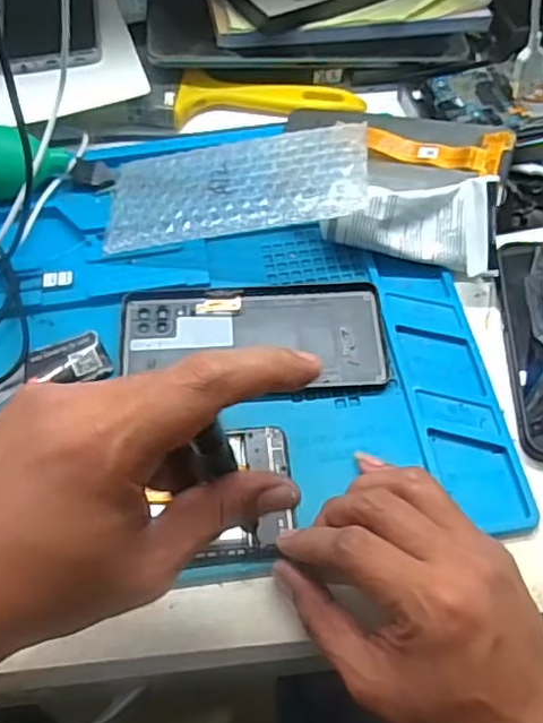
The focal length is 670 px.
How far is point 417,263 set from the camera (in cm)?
44.3

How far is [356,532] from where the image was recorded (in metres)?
0.301

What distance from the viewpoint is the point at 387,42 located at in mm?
528

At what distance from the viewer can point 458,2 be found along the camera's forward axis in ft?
1.795

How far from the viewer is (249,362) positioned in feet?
0.767

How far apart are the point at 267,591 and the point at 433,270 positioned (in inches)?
9.10

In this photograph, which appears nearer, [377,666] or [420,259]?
[377,666]

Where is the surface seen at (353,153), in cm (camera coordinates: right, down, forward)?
(5.1, -13.2, 43.5)

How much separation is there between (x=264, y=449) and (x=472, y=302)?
0.575 ft

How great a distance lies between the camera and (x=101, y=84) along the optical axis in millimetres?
504

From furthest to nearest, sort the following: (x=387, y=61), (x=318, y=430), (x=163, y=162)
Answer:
(x=387, y=61), (x=163, y=162), (x=318, y=430)

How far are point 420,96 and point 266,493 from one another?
0.381 meters

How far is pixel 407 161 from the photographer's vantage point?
0.466 metres

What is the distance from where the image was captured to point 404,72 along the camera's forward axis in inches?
20.87

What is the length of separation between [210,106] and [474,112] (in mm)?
196

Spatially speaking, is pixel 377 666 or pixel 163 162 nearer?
pixel 377 666

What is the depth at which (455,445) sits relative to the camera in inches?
14.99

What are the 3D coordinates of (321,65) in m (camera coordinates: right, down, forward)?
(0.038, -0.227, 0.528)

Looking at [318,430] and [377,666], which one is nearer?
[377,666]

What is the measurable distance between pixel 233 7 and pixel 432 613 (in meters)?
0.447

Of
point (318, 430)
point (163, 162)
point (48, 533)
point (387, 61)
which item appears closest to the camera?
point (48, 533)

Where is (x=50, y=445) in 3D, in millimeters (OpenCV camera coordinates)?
(-73, 28, 215)

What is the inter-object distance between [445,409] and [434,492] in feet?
0.274
